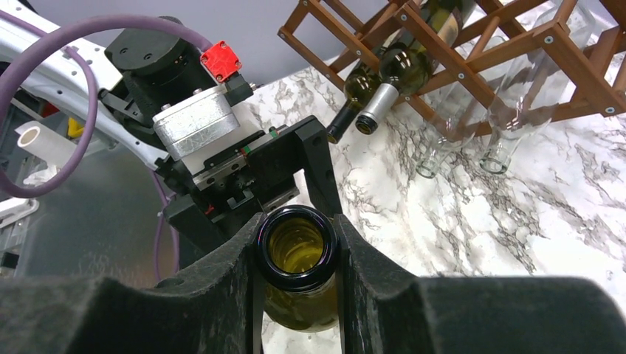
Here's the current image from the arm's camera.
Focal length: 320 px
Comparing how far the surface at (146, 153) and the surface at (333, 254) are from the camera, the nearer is the surface at (333, 254).
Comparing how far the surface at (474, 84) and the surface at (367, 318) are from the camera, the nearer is the surface at (367, 318).
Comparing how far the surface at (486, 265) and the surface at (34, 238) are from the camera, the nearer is the surface at (486, 265).
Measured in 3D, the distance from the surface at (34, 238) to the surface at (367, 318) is 89 centimeters.
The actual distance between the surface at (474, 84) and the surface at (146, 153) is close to 46 centimeters.
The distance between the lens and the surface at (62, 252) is 65 centimeters.
